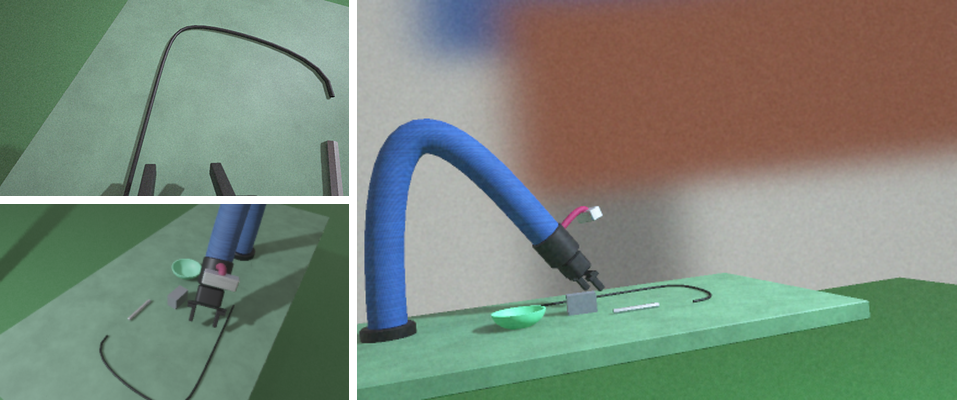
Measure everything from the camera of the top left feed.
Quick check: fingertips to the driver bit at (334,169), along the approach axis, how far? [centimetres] 1.7 cm
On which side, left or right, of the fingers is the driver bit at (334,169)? right
